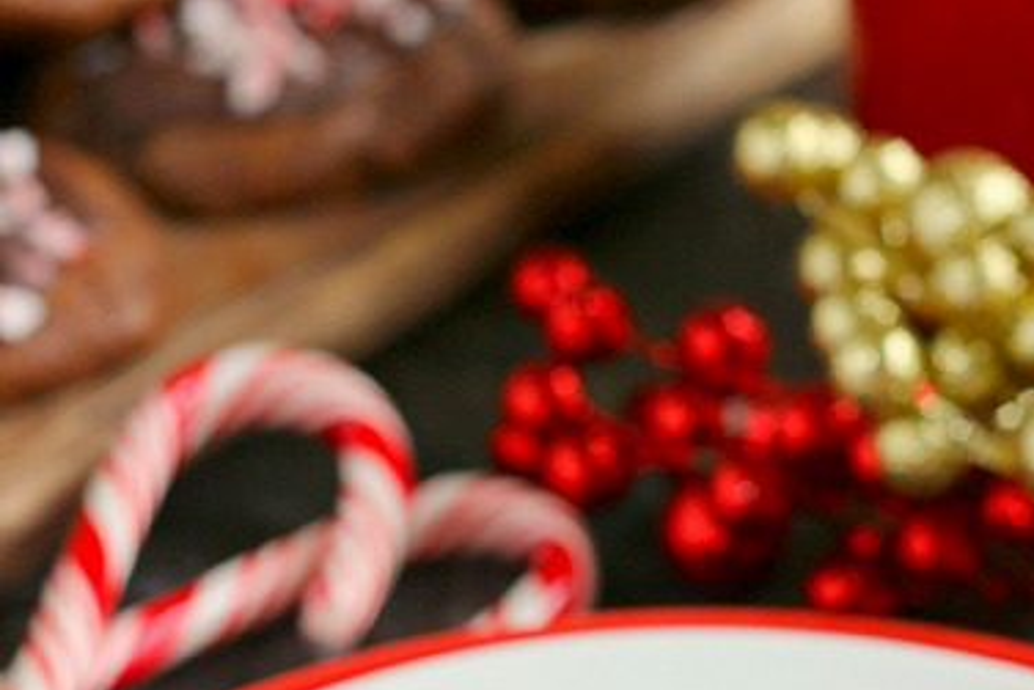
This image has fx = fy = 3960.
Input: Determine whether the red and white striped candy cane seen at (295, 562) is located at a distance greater than 110 cm from the camera. Reply YES or NO.
Output: NO.
Input: How far into the scene is the red berry sprig seen at (749, 457), counting from the camera (cm)? Roughly is fine. Answer in a sentence.
Output: The red berry sprig seen at (749, 457) sits about 51 cm away.
Input: What's the distance to pixel (760, 493) from the camera position (cm)? Roughly is fine. Tell me briefly.
Output: Estimated at 51 cm.
Input: Camera distance of pixel (270, 493) (cm)? Roughly is fine. Tell me briefly.
Output: Roughly 54 cm.
Input: How far off is pixel (6, 465) from whoever took this picture (cm)? Roughly is fine. Tell me briefly.
Output: Roughly 52 cm from the viewpoint.
Input: distance the red and white striped candy cane seen at (295, 562) and the red berry sprig seen at (749, 457)
Measure in cm. Roughly is fine. Tell me briefly.
Output: Straight line: 6 cm.
